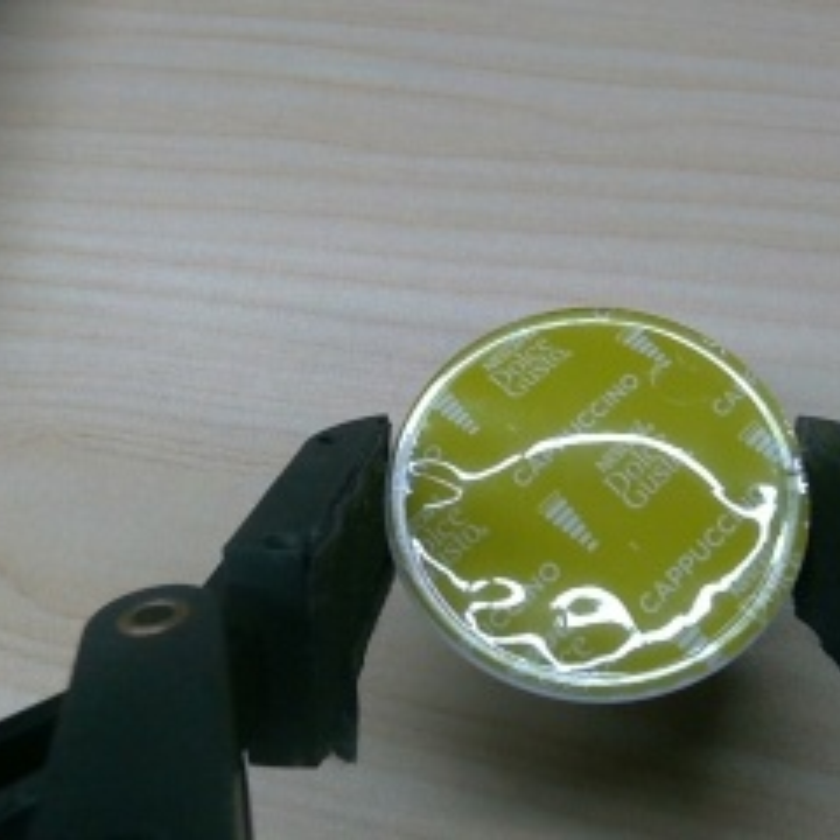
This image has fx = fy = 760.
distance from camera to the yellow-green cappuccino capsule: 8.3 centimeters
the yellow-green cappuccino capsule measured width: 4.5 centimeters
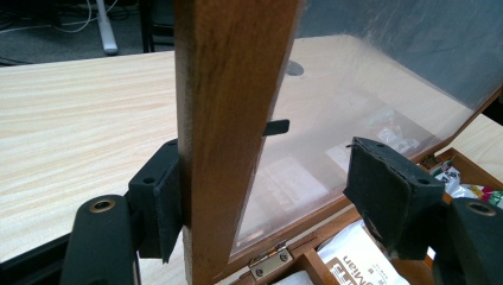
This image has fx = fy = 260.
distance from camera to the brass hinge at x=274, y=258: 13.9 centimeters
